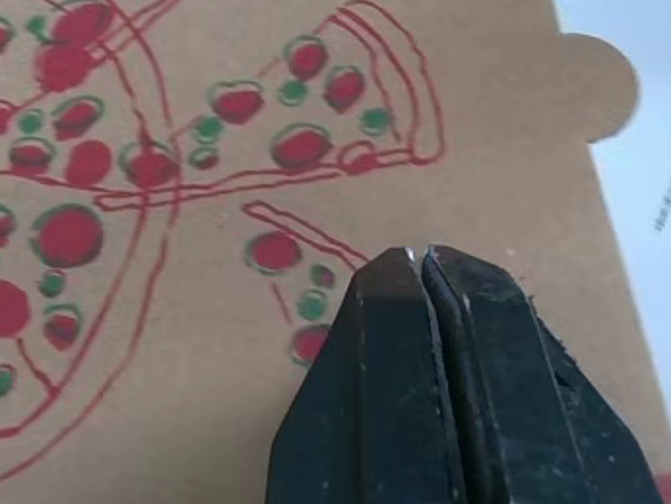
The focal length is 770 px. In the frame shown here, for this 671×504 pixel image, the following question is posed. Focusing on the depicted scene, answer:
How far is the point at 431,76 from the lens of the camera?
111 mm

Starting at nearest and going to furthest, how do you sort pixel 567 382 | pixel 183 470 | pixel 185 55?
pixel 567 382 < pixel 183 470 < pixel 185 55

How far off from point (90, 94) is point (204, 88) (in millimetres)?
19

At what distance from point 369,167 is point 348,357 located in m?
0.04

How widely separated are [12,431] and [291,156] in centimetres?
5.2

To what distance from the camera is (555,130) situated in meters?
0.11

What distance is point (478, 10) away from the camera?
0.374 feet

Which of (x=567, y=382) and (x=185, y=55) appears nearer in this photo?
(x=567, y=382)

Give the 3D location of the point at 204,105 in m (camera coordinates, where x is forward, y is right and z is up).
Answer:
(0.115, -0.020, 0.022)

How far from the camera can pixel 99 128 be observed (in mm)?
116

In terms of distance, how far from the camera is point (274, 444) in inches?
2.63

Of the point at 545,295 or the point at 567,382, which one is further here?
the point at 545,295

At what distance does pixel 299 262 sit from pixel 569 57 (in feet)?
0.16

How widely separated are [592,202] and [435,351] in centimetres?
4.4

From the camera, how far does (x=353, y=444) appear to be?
6.3cm

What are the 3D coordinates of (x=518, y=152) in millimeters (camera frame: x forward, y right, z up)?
(106, 26, 14)

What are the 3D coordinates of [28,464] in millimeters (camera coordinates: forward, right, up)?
(98, -38, -27)

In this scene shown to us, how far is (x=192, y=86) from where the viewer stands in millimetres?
116

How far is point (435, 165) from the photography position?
4.21 inches

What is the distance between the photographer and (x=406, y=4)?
116 mm

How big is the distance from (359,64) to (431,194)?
24 mm

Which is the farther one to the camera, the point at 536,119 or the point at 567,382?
the point at 536,119

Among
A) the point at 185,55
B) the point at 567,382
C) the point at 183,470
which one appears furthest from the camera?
the point at 185,55
